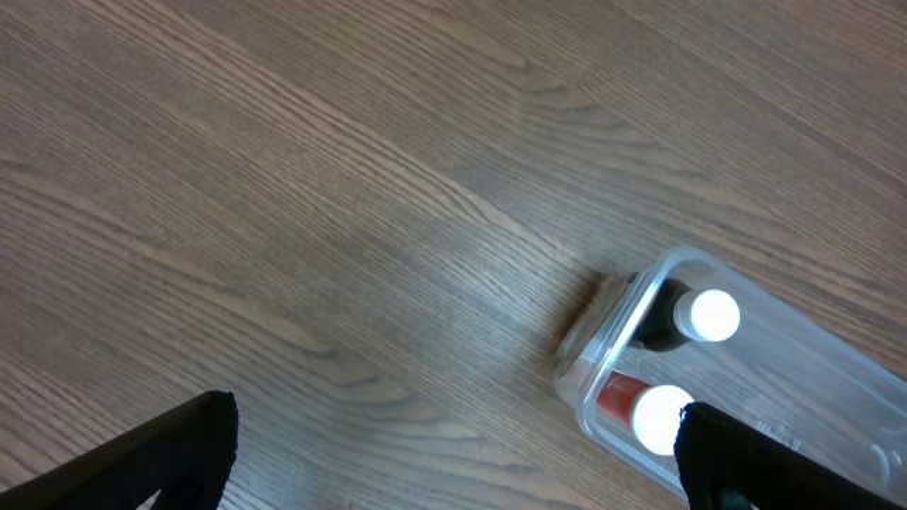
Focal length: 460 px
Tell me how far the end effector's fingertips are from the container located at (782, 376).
Close to 403 mm.
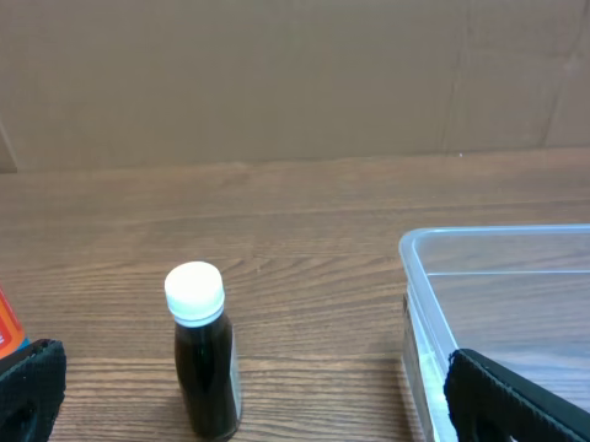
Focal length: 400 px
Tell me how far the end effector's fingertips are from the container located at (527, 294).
Close to 256 mm.
